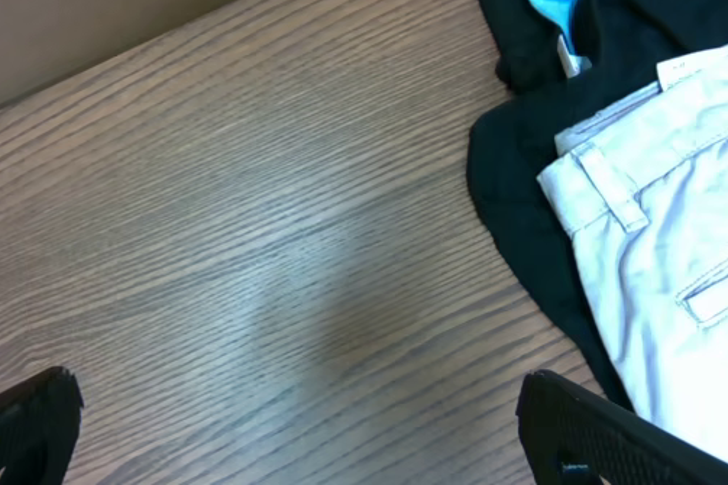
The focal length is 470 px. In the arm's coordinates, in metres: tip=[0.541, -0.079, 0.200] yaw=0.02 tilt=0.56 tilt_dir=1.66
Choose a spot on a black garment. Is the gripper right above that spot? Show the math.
Black garment: at (660, 12)
Where the gripper would land: (313, 318)
Gap right in the image ≈ 0.202 m
Gap up in the image ≈ 0.177 m
Image right, in the arm's axes = (cos(yaw), sin(yaw)) = (cos(0.02), sin(0.02)) = (1.000, 0.020)
Image up, in the arm's axes = (-sin(yaw), cos(yaw)) = (-0.020, 1.000)
Move = gap right · image right + gap up · image up = 0.202 · (1.000, 0.020) + 0.177 · (-0.020, 1.000) = (0.198, 0.181) m
Goal = tip + move = (0.541, -0.079) + (0.198, 0.181) = (0.739, 0.102) m
Length of the move = √(0.198² + 0.181²) = 0.268 m
Lined up (within 0.02 m)? 0.268 ≥ 0.02, so no
